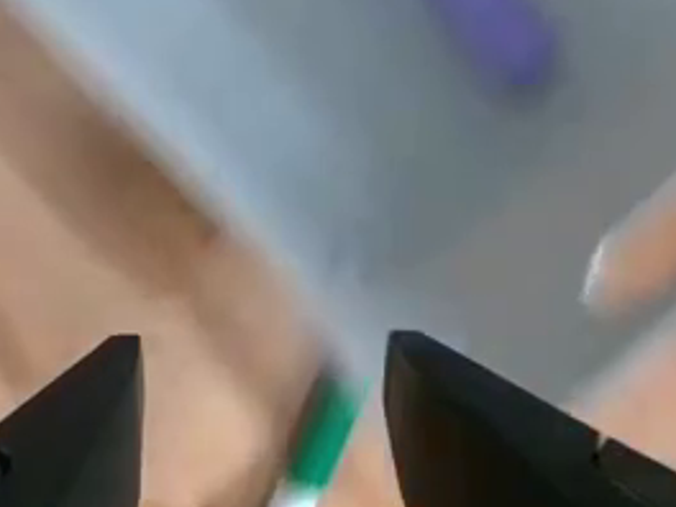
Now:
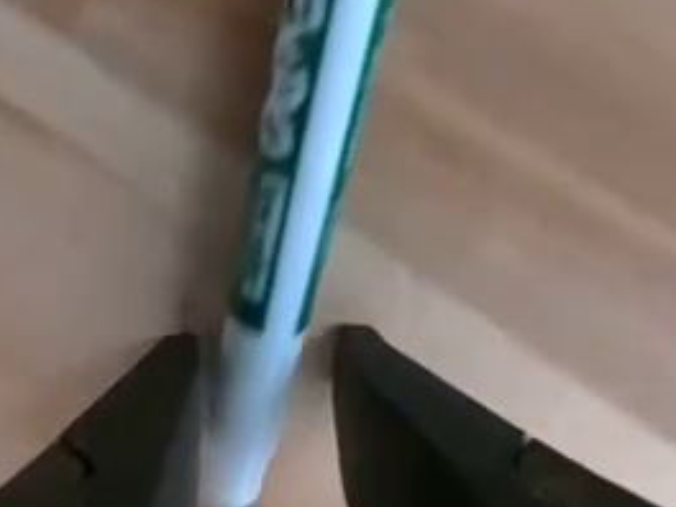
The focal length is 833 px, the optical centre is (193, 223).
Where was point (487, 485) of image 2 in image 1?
on the gripper
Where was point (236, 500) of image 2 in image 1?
out of view
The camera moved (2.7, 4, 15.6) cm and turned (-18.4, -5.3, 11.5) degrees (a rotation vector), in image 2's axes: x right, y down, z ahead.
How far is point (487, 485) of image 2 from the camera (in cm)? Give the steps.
In image 1: it moves with the camera, so can't triangulate
Depth ≈ 6.6 cm
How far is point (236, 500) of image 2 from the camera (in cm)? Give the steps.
In image 1: out of view, so can't triangulate
Depth ≈ 11.0 cm
